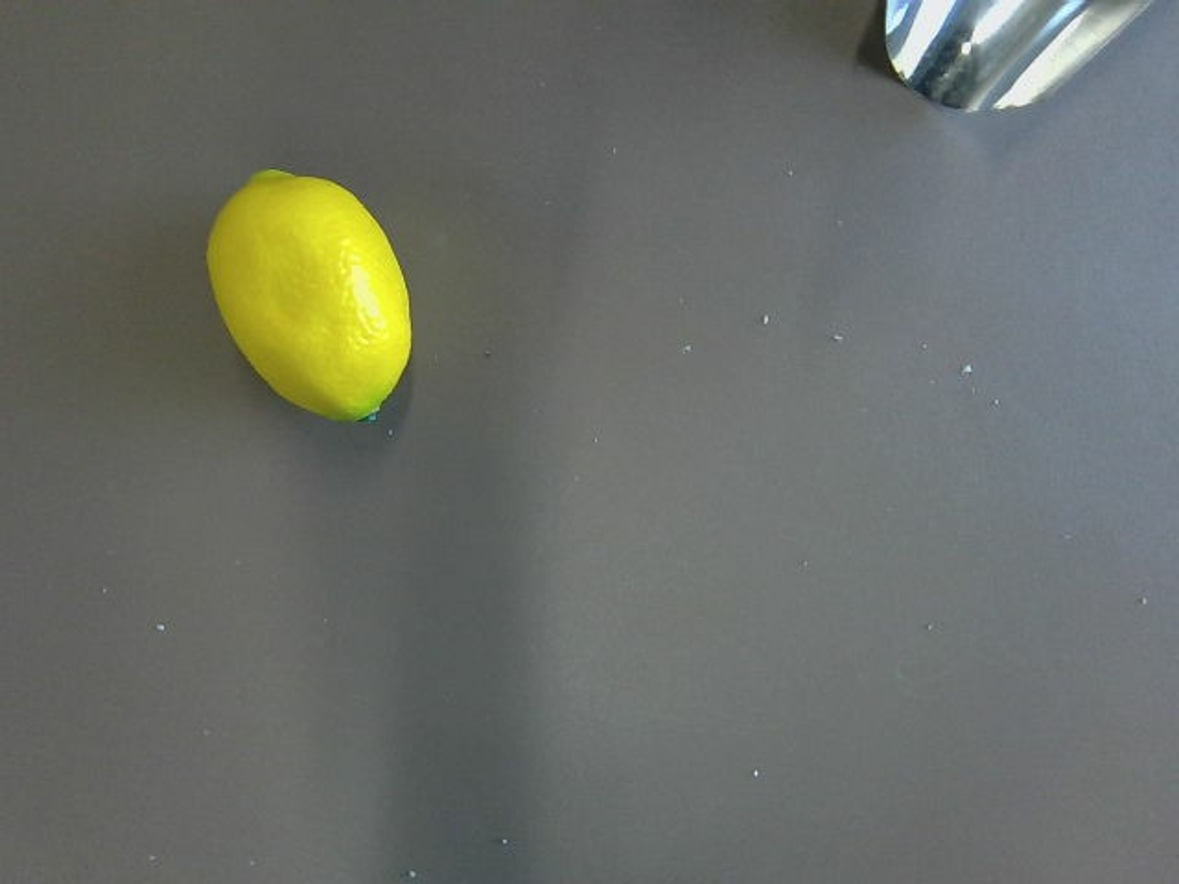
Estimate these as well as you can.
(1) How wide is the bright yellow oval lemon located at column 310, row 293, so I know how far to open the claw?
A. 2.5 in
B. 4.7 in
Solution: A
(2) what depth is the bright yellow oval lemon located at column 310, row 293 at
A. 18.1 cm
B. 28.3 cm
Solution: B
